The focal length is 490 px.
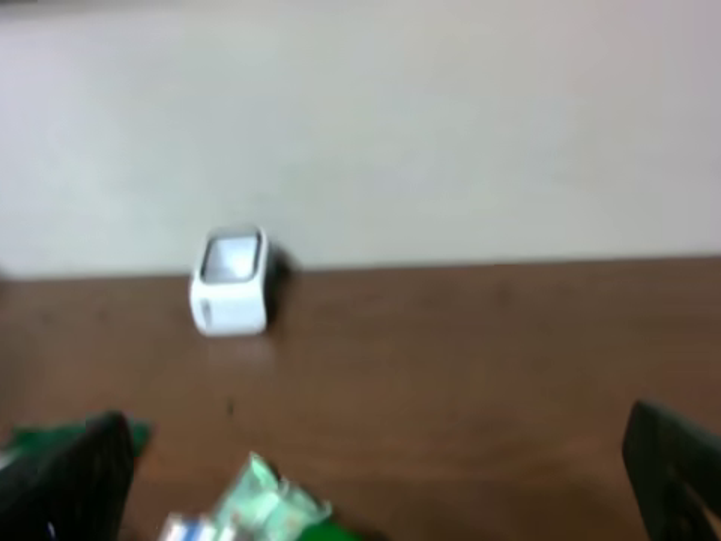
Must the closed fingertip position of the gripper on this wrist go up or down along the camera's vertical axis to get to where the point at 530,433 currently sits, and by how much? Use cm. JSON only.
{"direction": "down", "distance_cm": 11.0}

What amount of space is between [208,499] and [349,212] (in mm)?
395

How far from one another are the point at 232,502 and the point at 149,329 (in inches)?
12.84

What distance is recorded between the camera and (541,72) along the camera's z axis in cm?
55.3

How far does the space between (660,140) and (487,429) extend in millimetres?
414

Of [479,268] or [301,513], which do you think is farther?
[479,268]

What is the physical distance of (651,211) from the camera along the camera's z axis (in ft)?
2.045

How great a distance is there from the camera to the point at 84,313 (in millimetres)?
676

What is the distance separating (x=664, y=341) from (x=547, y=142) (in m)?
0.266

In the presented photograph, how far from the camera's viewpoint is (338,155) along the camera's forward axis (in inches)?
24.81

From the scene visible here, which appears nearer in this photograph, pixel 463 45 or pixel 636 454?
pixel 636 454

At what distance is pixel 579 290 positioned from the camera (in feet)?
1.982

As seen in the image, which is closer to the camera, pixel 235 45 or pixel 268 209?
pixel 235 45

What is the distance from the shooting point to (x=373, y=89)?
58.2 cm

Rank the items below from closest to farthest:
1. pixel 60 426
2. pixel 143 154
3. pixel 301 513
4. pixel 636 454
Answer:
pixel 636 454, pixel 301 513, pixel 60 426, pixel 143 154

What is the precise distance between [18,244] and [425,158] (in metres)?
0.632

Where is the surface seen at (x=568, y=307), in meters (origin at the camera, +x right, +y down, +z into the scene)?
(0.249, 0.044, 0.576)

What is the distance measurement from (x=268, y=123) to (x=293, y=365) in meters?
0.304

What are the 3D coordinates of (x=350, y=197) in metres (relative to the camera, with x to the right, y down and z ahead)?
(-0.013, -0.098, 0.659)

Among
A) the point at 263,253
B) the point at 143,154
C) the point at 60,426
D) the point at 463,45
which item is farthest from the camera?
the point at 143,154

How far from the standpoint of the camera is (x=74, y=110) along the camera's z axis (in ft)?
2.066

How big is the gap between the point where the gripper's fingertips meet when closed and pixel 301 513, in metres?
0.296

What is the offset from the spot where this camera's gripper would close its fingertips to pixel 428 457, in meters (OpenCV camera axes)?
(0.058, 0.127, 0.325)

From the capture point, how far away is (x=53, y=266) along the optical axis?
0.773 m

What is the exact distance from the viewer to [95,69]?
1.968 ft

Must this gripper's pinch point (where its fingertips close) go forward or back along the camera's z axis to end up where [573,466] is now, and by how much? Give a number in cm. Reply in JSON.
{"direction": "forward", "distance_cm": 30.1}

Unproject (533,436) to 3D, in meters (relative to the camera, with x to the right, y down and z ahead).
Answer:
(0.153, 0.146, 0.426)
